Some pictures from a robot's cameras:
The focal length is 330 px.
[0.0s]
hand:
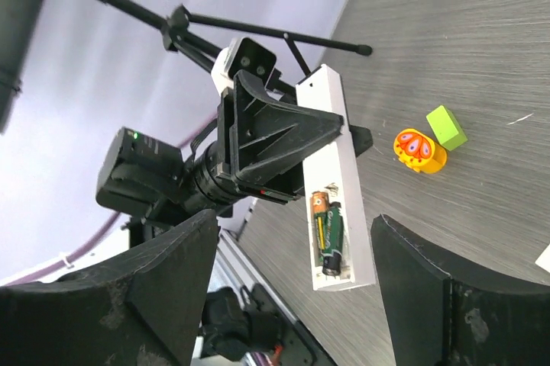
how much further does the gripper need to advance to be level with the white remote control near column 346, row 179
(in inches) 1.8 inches
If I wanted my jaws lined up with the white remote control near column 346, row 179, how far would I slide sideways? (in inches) right 1.2 inches
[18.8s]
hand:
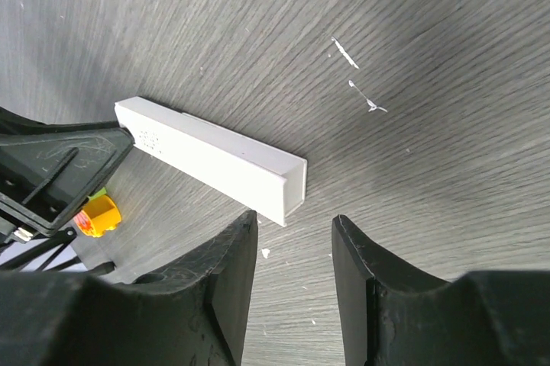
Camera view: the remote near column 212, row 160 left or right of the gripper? left
